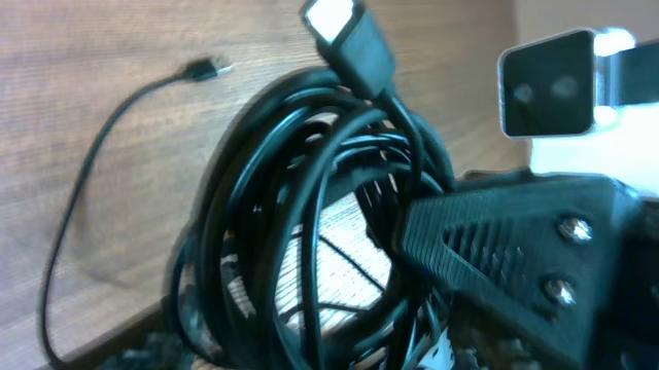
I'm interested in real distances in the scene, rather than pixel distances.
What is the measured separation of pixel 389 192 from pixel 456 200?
0.020 metres

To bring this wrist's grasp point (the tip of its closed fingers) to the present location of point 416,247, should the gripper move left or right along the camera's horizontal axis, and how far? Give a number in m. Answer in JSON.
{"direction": "right", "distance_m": 0.026}

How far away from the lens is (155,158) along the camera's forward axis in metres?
0.228

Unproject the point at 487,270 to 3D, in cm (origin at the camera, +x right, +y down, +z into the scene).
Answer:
(4.7, 2.5, 9.9)

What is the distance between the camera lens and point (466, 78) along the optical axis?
0.516 m

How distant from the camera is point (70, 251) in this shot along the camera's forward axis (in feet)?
0.651

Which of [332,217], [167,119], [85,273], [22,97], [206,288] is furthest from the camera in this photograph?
[332,217]

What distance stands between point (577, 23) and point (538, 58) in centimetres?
60.7

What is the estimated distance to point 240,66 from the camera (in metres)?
0.266

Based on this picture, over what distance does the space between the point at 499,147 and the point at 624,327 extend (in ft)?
1.863

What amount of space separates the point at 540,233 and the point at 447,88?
42.1 cm

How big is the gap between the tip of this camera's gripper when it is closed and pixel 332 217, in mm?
244

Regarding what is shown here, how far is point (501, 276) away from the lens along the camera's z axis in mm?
99

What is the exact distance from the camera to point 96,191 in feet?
0.675

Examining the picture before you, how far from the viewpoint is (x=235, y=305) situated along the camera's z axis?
8.9cm

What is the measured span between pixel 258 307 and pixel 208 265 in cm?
1.7

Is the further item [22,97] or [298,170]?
[22,97]

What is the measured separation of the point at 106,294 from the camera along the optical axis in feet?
0.694

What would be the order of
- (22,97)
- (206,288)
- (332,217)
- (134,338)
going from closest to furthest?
1. (134,338)
2. (206,288)
3. (22,97)
4. (332,217)

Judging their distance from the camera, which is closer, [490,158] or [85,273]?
[85,273]

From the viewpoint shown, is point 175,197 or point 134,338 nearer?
point 134,338

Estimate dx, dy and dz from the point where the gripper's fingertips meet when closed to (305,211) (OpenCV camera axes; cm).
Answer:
(-0.6, -2.7, -0.3)

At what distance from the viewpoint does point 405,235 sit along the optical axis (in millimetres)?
98

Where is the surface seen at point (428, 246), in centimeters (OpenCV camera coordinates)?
(2.9, 1.8, 9.8)

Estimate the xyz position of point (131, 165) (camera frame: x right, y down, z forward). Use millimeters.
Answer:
(-131, -13, 218)

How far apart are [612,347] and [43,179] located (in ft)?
0.884

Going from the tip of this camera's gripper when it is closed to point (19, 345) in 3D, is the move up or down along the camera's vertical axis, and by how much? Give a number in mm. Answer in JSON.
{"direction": "down", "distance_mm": 56}
